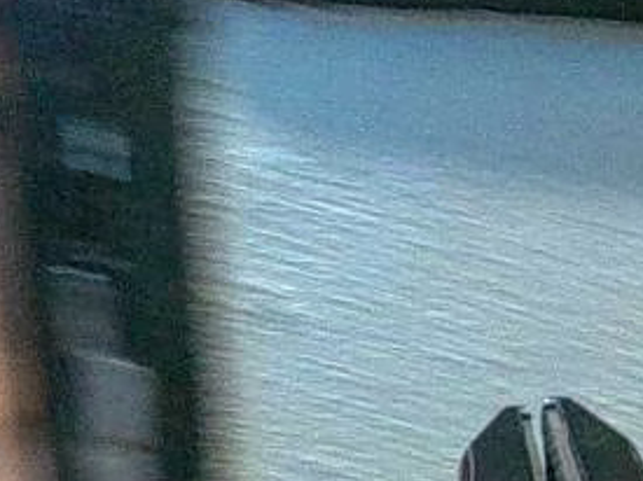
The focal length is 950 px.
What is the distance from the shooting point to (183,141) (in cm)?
22.1

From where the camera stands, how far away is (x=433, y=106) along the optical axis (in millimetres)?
247

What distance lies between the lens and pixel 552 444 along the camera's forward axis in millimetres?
90

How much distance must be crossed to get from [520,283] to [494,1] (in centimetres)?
8.2

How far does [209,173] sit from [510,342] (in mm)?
109

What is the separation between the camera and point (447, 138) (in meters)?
0.252

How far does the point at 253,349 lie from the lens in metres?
0.242

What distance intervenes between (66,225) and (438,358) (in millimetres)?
107

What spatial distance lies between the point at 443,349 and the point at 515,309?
0.087ft

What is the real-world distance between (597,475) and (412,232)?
0.569 feet

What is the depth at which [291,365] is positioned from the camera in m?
0.249

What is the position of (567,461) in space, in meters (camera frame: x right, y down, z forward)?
(0.023, 0.021, 0.086)

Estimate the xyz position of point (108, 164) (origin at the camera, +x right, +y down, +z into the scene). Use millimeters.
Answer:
(-47, -17, 221)

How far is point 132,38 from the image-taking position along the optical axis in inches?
8.31

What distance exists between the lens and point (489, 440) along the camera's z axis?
0.092 meters

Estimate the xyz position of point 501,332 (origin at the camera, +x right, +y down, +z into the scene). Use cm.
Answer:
(5.4, 2.8, 27.7)

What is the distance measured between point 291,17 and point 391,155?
45 millimetres

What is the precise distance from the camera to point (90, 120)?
221 millimetres
